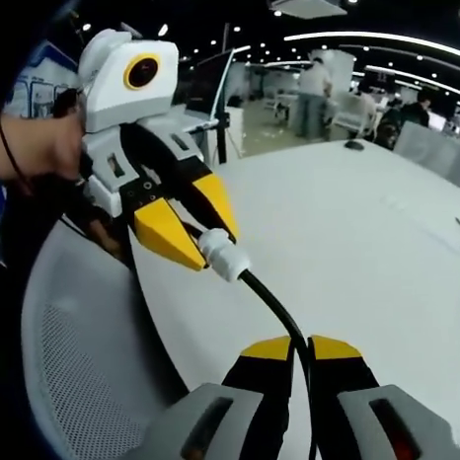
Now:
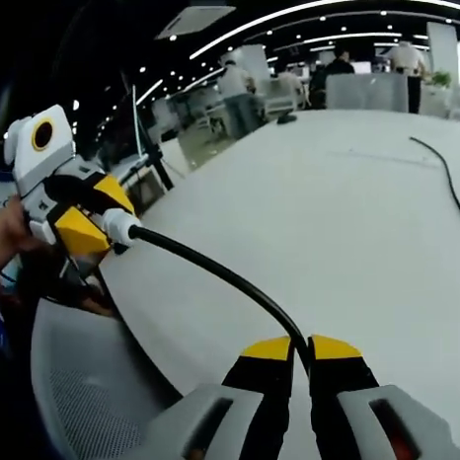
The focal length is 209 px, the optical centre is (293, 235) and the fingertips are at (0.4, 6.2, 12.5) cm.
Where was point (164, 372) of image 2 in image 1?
[171, 357]
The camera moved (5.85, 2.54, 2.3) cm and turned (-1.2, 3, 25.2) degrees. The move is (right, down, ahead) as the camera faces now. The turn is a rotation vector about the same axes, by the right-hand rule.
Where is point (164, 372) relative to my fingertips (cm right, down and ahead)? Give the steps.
Match in image 1: (171, 357)
Lens distortion: too large to triangulate
Estimated depth ~ 18.3 cm
Right of the camera ~ -16.3 cm
Down from the camera ~ 17.3 cm
From the fingertips = (right, down, depth) - fingertips = (-16.3, 17.3, 18.3) - (0.4, 6.2, 12.5) = (-16.7, 11.1, 5.8) cm
If I closed now, would that point be between the fingertips? no
